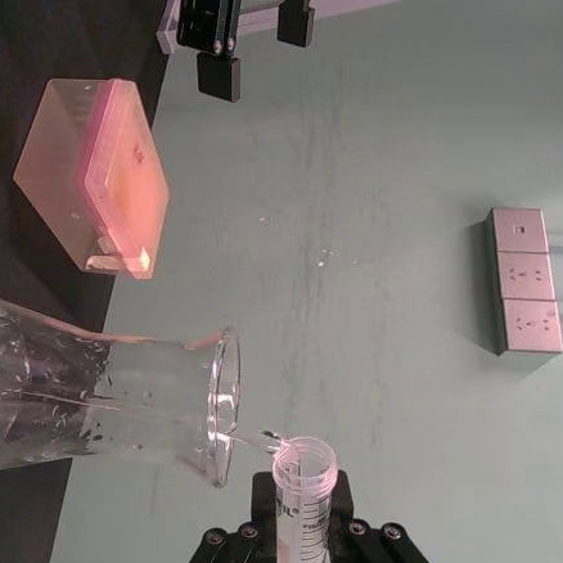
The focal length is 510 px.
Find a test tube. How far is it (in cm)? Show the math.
Location: (306, 469)
Edge pixels: (277, 513), (329, 513)
Size in pixels = 329 − 277 = 52 px
Real size ≈ 1.5 cm
Distance from the camera = focal length × real size / size in pixels = 510 × 1.5 / 52 = 14.7 cm
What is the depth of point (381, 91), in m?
0.985
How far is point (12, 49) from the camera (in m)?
0.277
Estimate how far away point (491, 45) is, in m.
1.035
